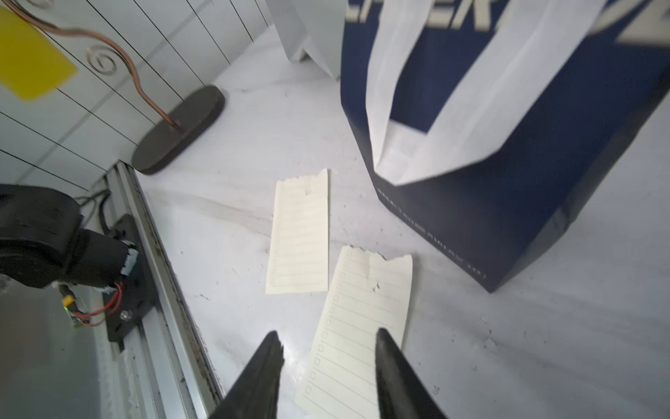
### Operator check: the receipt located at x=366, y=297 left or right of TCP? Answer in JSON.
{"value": "right"}

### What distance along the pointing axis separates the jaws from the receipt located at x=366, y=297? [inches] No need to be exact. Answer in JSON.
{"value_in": 4}

